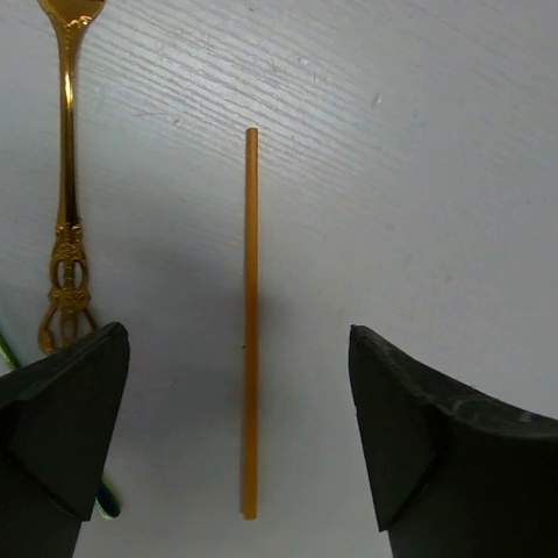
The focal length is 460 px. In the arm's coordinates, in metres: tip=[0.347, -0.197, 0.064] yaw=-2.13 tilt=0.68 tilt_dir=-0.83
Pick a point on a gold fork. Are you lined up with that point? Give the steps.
Gold fork: at (69, 295)
Where the gripper would land if lowered vertically: (216, 293)
Gap right in the picture: about -0.062 m
Gap up in the picture: about 0.003 m
Picture right, in the arm's axes = (cos(yaw), sin(yaw)) = (cos(-2.13), sin(-2.13)) = (-0.531, -0.848)
Picture up, in the arm's axes = (-sin(yaw), cos(yaw)) = (0.848, -0.531)
Move = gap right * picture right + gap up * picture up = -0.062 * (-0.531, -0.848) + 0.003 * (0.848, -0.531) = (0.035, 0.051) m
Goal = tip + move = (0.347, -0.197) + (0.035, 0.051) = (0.382, -0.146) m
Length of the move = sqrt(0.035^2 + 0.051^2) = 0.062 m
Lined up (within 0.02 m)? 0.062 >= 0.02, so no
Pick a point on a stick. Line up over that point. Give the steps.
Stick: at (252, 134)
Where the gripper would land if lowered vertically: (216, 293)
Gap right in the picture: about 0.016 m
Gap up in the picture: about 0.067 m
Picture right, in the arm's axes = (cos(yaw), sin(yaw)) = (cos(-2.13), sin(-2.13)) = (-0.531, -0.848)
Picture up, in the arm's axes = (-sin(yaw), cos(yaw)) = (0.848, -0.531)
Move = gap right * picture right + gap up * picture up = 0.016 * (-0.531, -0.848) + 0.067 * (0.848, -0.531) = (0.048, -0.049) m
Goal = tip + move = (0.347, -0.197) + (0.048, -0.049) = (0.395, -0.246) m
Length of the move = sqrt(0.048^2 + (-0.049)^2) = 0.069 m
Already lined up (within 0.02 m)? 0.069 >= 0.02, so no
